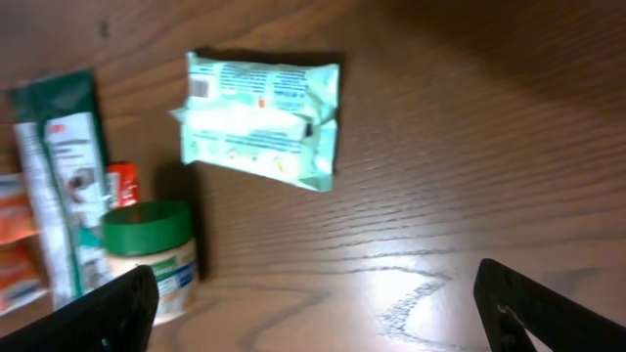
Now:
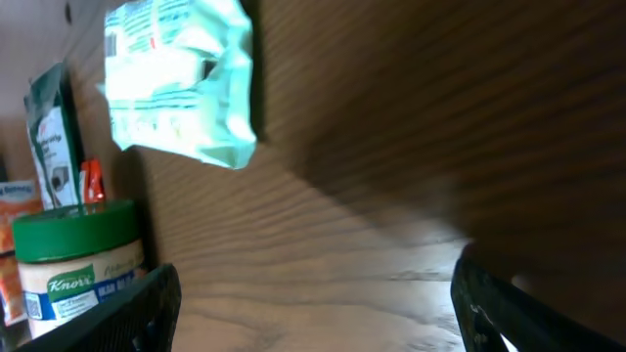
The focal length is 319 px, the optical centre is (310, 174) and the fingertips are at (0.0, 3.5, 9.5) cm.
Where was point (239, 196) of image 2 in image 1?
[306, 205]
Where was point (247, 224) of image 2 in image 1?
[311, 224]
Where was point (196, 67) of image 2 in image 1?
[302, 128]
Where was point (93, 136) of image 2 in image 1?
[128, 143]
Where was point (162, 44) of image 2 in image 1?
[275, 108]
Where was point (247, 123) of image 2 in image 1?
[330, 163]
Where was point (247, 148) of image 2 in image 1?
[326, 178]
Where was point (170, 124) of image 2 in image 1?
[273, 160]
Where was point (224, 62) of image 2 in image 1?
[321, 125]
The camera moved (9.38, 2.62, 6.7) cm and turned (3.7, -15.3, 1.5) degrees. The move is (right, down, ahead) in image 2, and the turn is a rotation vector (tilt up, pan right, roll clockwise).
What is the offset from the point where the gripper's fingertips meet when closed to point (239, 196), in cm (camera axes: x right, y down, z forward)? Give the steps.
In image 1: (306, 205)
Lens distortion: small
Corrected for the turn = (306, 205) rotated by (-3.7, 15.3, -1.5) degrees = (394, 226)
Disparity in x = 394 - 239 = 155 px
Pixels from centre = 394 - 310 = 84 px
Depth = (focal length * move right - pixels from centre * move ahead) / disparity = (319 * 9.38 - 84 * 6.7) / 155 = (2992.22 - 562.8) / 155 = 2429.42 / 155 = 15.7 cm
Right of the camera = (x - centre x) * depth / focal length = (239 - 310) * 15.7 / 319 = -3.5 cm
Down from the camera = (y - centre y) * depth / focal length = (196 - 174) * 15.7 / 319 = 1.1 cm
Offset = (right, down, depth) - fingertips = (-3.5, 1.1, 15.7) - (0.0, 3.5, 9.5) = (-3.5, -2.4, 6.2) cm
Would the fingertips close on that exact spot? no
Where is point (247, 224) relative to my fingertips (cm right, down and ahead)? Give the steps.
In image 1: (311, 224)
Lens distortion: small
Corrected for the turn = (311, 224) rotated by (-3.7, 15.3, -1.5) degrees = (401, 247)
Disparity in x = 401 - 247 = 154 px
Pixels from centre = 401 - 310 = 91 px
Depth = (focal length * move right - pixels from centre * move ahead) / disparity = (319 * 9.38 - 91 * 6.7) / 154 = (2992.22 - 609.7) / 154 = 2382.52 / 154 = 15.5 cm
Right of the camera = (x - centre x) * depth / focal length = (247 - 310) * 15.5 / 319 = -3.1 cm
Down from the camera = (y - centre y) * depth / focal length = (224 - 174) * 15.5 / 319 = 2.4 cm
Offset = (right, down, depth) - fingertips = (-3.1, 2.4, 15.5) - (0.0, 3.5, 9.5) = (-3.1, -1.1, 6.0) cm
Would the fingertips close on that exact spot? no
